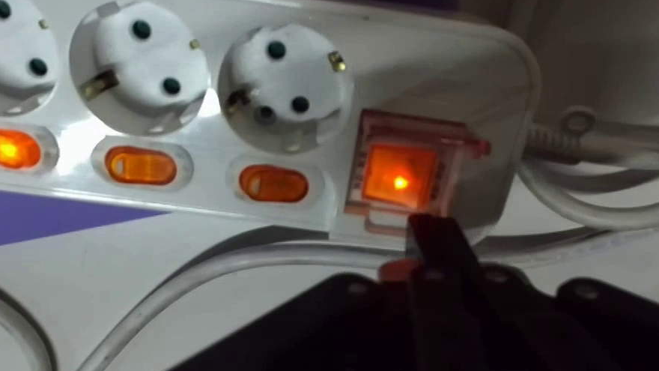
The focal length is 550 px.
Input: i need the depth for point (516, 185)
Use cm. Return JSON.
Output: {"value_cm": 22.1}
Input: How far are point (172, 173) and point (439, 24) from each other, in cm? Return JSON.
Output: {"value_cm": 9.3}
Input: What's the as-the-crow-flies distance from point (475, 196) to point (516, 185), in cm? Return JSON.
Output: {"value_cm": 5.2}
Input: Tell me the distance between the camera and point (172, 173). Use cm. Return JSON.
Output: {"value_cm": 17.5}
